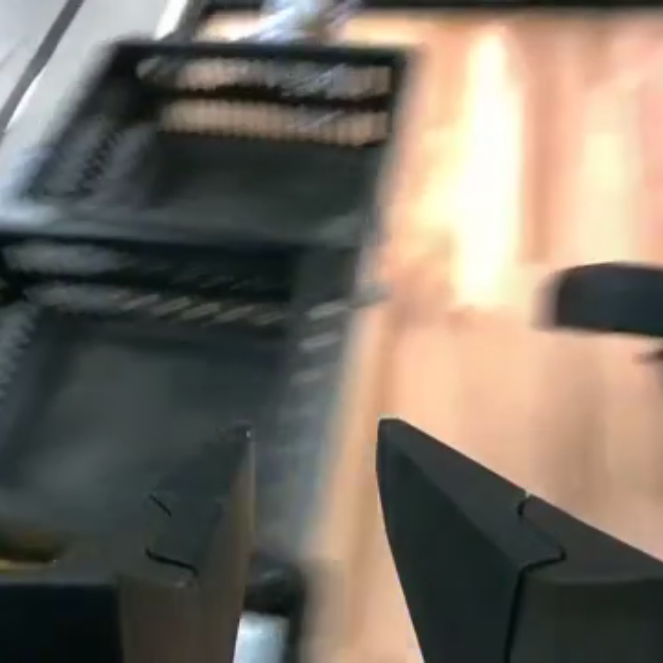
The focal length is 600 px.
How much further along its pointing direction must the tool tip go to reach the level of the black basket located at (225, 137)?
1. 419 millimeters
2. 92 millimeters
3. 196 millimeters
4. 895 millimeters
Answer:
1.
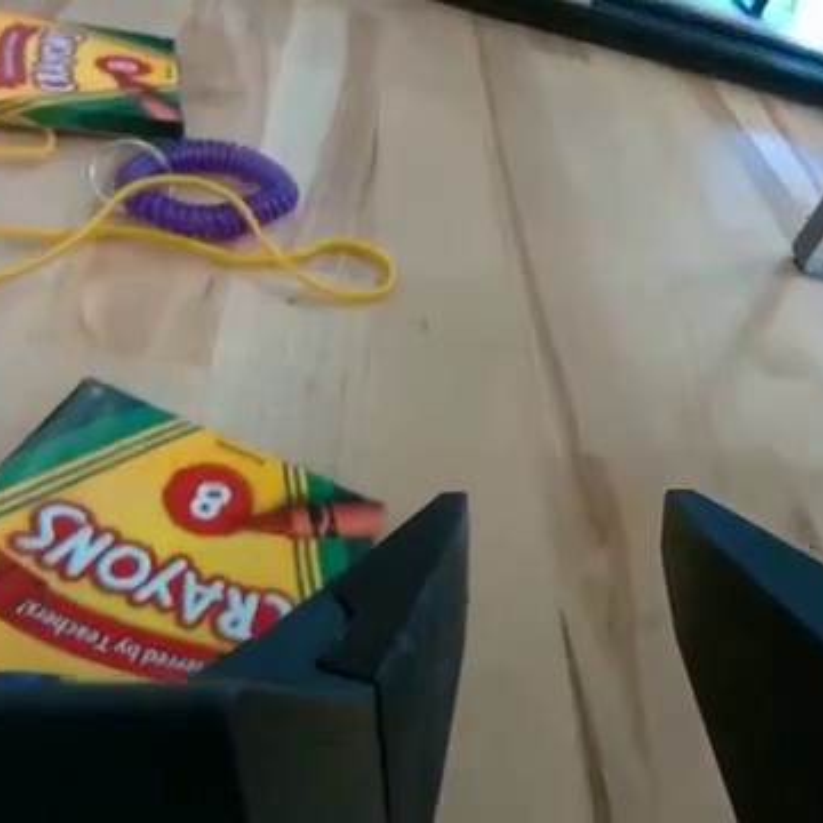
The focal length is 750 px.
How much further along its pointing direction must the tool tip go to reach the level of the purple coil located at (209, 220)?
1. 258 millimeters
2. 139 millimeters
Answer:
2.
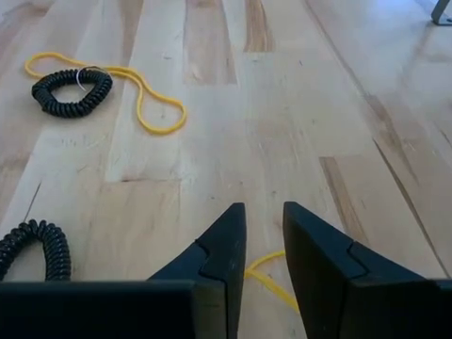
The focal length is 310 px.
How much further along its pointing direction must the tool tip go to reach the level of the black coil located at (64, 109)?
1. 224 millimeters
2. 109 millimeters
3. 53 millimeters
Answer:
2.
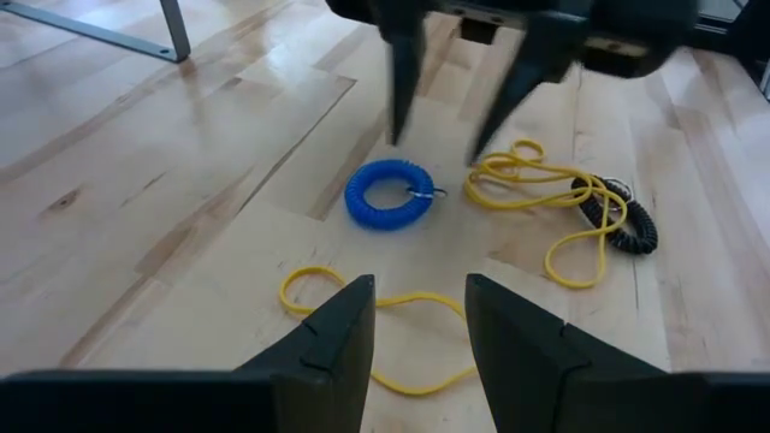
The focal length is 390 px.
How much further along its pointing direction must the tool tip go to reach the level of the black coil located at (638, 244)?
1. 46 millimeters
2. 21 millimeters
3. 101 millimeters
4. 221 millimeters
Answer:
3.
